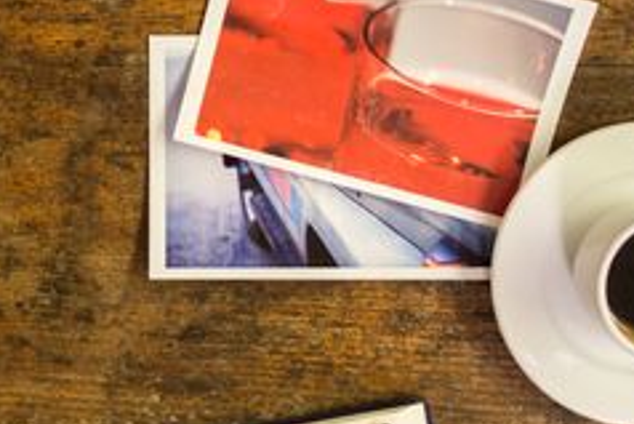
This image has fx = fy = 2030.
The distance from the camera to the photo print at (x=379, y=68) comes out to 840 mm.
